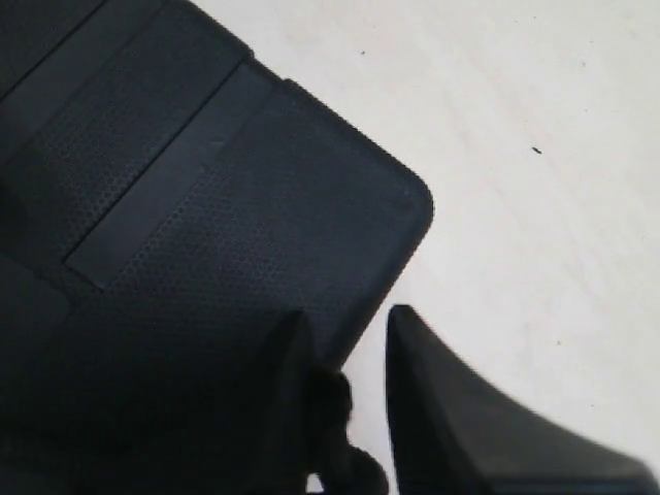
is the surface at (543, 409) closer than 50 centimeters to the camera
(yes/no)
yes
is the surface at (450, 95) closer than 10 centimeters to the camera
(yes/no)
no
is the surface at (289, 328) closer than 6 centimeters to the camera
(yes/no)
no
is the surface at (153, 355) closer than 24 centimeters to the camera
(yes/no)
yes
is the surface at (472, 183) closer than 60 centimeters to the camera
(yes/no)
yes
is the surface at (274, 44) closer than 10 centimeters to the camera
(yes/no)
no
